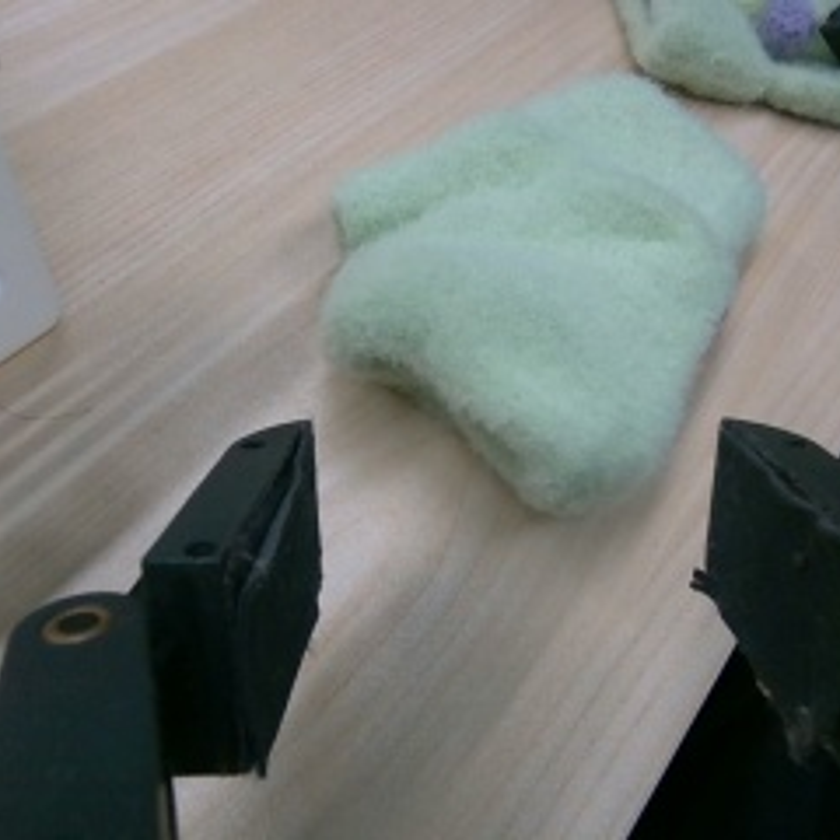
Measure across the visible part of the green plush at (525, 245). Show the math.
True size ~ 7.7 cm
Endpoints: (404, 158), (696, 369)
Size in the image = sqrt((696 - 404)**2 + (369 - 158)**2) = 360 px
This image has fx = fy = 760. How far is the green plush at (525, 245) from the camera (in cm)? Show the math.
Distance from the camera = focal length * true size / size in the image = 760 * 7.7 / 360 = 16.3 cm
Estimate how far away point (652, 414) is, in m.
0.134
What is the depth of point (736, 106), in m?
0.217
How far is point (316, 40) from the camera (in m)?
0.206
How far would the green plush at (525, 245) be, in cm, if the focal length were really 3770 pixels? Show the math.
Distance from the camera = focal length * true size / size in the image = 3770 * 7.7 / 360 = 80.6 cm
